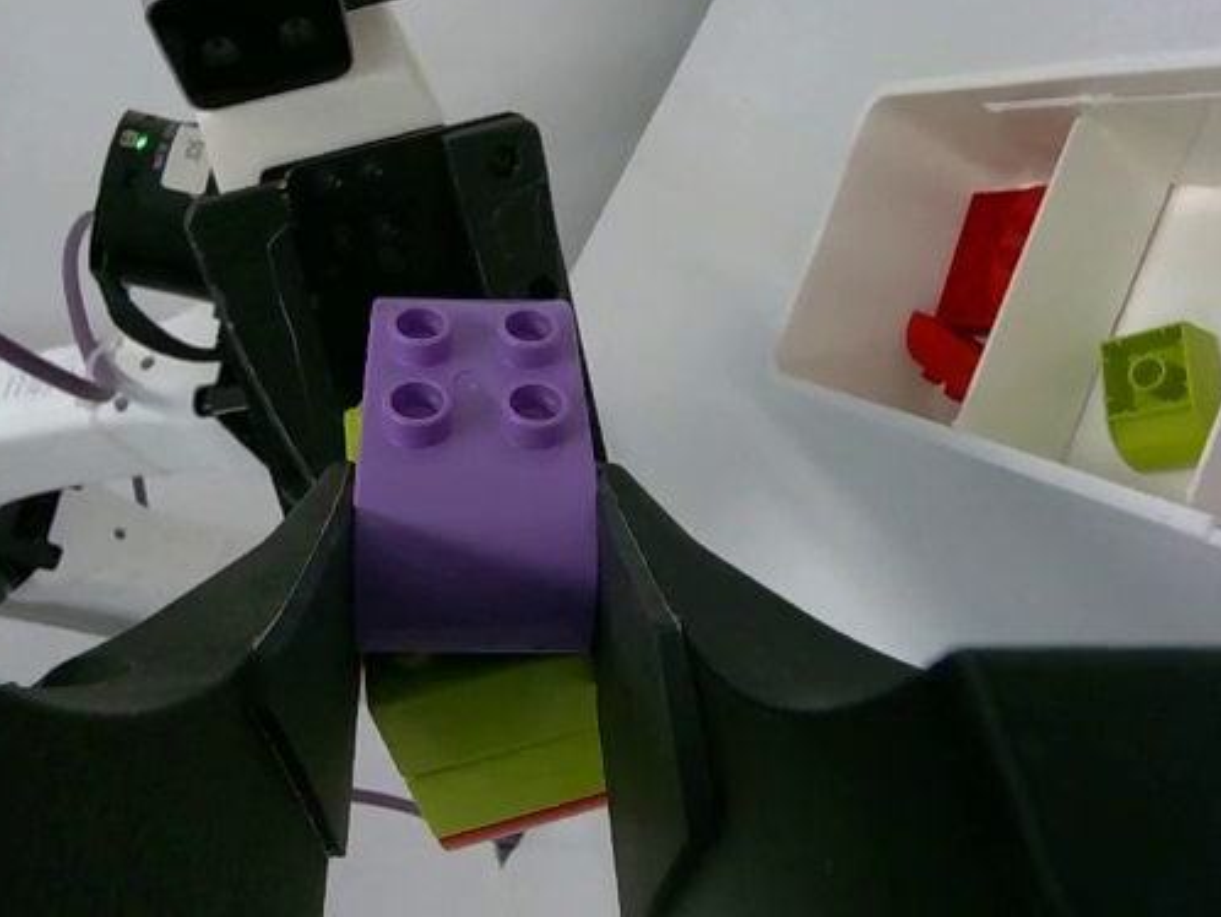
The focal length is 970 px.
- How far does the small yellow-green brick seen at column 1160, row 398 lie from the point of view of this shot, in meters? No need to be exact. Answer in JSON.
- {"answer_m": 0.34}
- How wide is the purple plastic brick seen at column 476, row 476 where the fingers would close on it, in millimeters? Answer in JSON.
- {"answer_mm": 30}
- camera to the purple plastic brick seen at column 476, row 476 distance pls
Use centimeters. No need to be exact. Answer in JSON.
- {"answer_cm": 12}
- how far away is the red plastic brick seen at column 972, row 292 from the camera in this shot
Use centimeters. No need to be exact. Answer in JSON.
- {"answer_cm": 42}
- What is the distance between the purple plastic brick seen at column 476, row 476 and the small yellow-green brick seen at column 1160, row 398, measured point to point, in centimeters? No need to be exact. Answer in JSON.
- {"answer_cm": 32}
